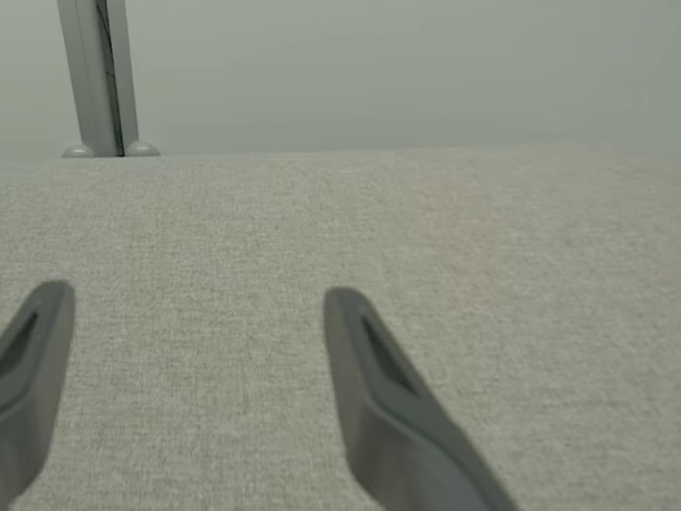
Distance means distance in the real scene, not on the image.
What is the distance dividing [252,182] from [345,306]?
262 mm

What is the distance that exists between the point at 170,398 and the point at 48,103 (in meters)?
0.517

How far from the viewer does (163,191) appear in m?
0.334

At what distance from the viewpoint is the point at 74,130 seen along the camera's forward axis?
635mm

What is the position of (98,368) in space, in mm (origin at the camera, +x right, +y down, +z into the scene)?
(-86, 40, 213)

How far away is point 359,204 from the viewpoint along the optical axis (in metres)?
0.337

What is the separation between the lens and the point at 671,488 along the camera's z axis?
20.5 cm

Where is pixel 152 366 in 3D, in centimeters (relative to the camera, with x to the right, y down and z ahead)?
(-6.7, 3.9, 21.8)

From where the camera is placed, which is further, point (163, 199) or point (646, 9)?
point (646, 9)

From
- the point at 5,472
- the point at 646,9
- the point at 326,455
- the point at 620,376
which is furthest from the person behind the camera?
the point at 646,9

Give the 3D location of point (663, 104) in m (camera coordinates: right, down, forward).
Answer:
(0.315, -0.150, 0.708)

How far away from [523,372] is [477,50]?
483 mm

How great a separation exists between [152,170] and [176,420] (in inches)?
7.91

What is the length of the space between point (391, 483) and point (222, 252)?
0.213m

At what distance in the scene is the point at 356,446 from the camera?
88 millimetres

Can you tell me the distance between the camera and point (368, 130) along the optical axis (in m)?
0.684

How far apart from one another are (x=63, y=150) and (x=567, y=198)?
50.8cm

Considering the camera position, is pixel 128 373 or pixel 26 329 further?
pixel 128 373

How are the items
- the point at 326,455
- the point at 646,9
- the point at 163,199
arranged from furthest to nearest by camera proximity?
1. the point at 646,9
2. the point at 163,199
3. the point at 326,455

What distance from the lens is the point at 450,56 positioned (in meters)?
0.652

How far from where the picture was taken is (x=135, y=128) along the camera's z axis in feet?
2.127

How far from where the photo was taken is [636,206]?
1.167 ft

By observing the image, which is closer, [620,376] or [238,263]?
[620,376]
